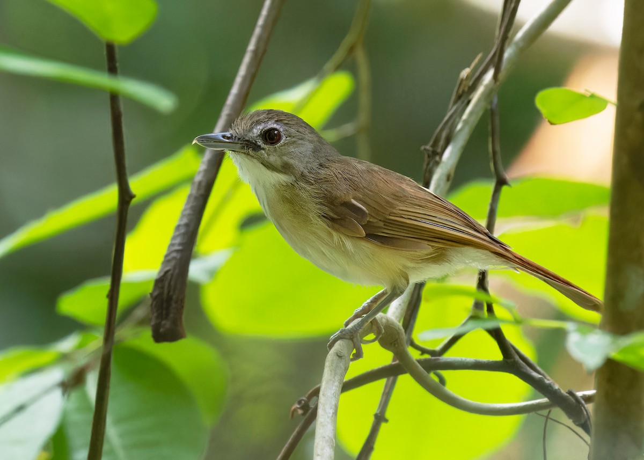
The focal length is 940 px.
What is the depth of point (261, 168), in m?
0.436
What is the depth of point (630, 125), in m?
0.273
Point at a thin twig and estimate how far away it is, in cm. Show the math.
Location: (116, 262)
Endpoints: (96, 459), (112, 46)
Size in pixels = √((112 - 96)² + (459 - 46)²) = 413 px
Physical size ≈ 15.9 cm
Distance = focal length × physical size / size in pixels = 940 × 15.9 / 413 = 36.2 cm
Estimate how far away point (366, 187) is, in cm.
42.6
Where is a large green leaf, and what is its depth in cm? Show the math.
Location: (428, 411)
Endpoints: (341, 443), (532, 351)
Size in pixels = √((532 - 341)² + (443 - 351)²) = 212 px
Physical size ≈ 9.1 cm
Distance = focal length × physical size / size in pixels = 940 × 9.1 / 212 = 40.3 cm
